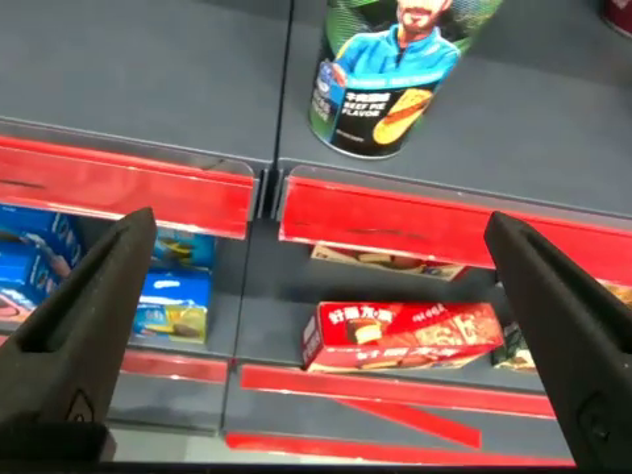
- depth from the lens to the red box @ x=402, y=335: 53 cm
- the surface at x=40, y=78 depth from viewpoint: 23 cm
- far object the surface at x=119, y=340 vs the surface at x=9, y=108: the surface at x=9, y=108
